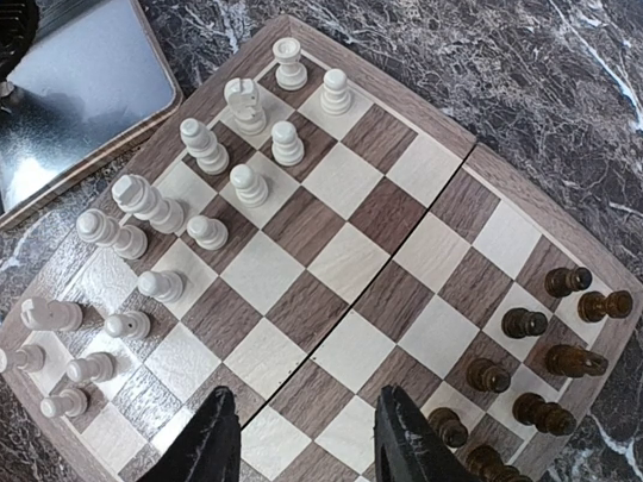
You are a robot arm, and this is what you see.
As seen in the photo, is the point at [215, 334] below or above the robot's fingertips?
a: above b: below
a
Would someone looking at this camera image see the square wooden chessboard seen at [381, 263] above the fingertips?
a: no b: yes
b
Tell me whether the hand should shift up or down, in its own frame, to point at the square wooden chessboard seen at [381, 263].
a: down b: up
a
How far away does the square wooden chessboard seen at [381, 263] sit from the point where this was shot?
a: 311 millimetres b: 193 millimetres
b
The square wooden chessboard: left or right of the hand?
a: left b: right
b
